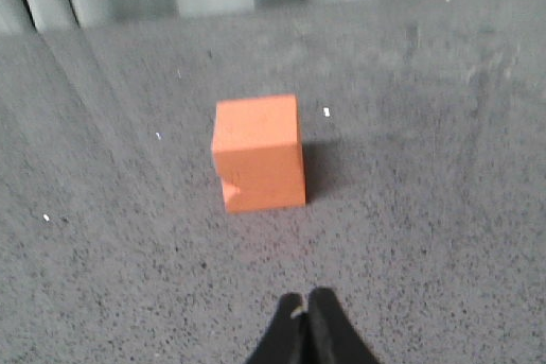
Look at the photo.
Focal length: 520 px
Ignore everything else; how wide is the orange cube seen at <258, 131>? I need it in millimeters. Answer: 59 mm
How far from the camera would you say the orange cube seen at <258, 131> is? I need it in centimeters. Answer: 36.0 cm
